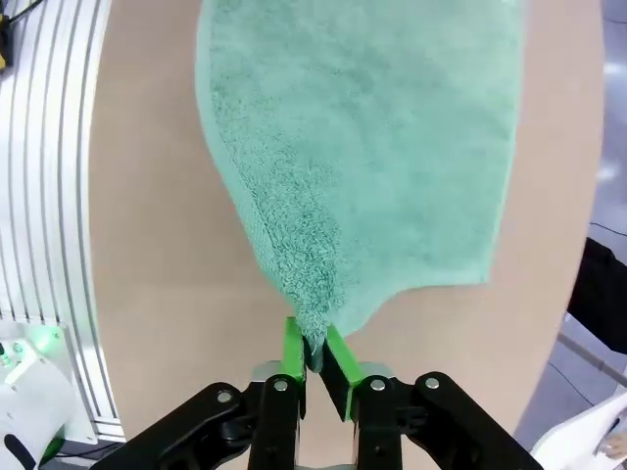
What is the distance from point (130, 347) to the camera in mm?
303

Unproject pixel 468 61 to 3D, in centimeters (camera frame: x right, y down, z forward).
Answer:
(14.1, -16.6, 27.6)

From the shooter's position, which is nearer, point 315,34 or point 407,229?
point 315,34

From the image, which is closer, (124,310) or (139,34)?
(139,34)

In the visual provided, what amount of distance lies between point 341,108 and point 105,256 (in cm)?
23.6

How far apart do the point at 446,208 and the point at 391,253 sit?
7.0 cm

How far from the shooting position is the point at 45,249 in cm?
38.2

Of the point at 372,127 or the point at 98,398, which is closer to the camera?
the point at 372,127

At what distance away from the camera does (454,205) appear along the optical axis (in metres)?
0.325

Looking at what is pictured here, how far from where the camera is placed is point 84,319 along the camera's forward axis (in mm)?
418

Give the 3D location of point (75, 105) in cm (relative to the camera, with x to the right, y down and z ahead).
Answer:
(-29.7, -17.0, 34.6)

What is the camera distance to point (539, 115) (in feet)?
1.070

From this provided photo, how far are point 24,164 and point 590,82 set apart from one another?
75.6 centimetres

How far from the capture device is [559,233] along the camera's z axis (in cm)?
37.6

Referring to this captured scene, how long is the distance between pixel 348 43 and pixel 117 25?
7.68 inches

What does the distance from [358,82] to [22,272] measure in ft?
1.632

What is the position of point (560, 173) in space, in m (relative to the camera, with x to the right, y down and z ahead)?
(0.298, -0.083, 0.353)

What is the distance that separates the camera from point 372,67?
25.5 centimetres

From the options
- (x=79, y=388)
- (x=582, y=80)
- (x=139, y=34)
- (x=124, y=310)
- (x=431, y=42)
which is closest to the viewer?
(x=139, y=34)

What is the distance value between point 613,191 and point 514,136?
6.519 feet

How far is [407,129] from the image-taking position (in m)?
0.277

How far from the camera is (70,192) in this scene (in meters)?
0.373

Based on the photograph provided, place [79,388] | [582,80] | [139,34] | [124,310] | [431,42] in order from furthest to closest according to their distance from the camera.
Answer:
[79,388]
[582,80]
[124,310]
[431,42]
[139,34]
